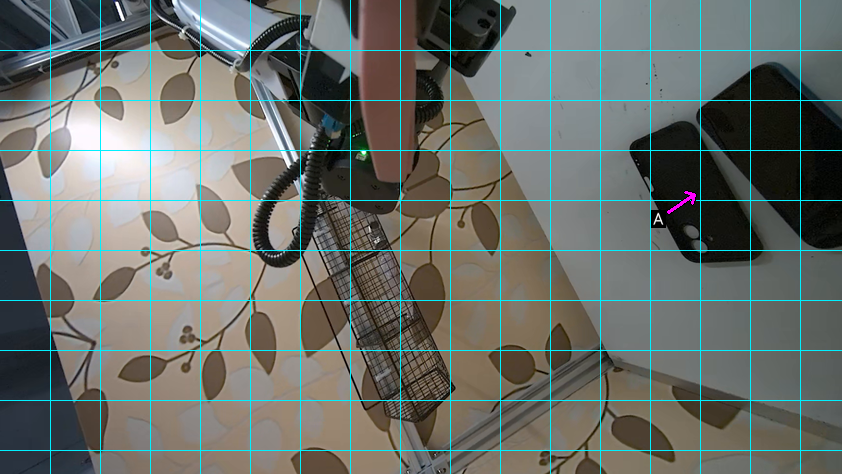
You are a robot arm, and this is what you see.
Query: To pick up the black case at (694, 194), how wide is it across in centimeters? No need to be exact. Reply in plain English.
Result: I'd estimate 8 cm.
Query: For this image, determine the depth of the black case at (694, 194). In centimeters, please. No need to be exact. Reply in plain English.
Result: Approximately 36 cm.
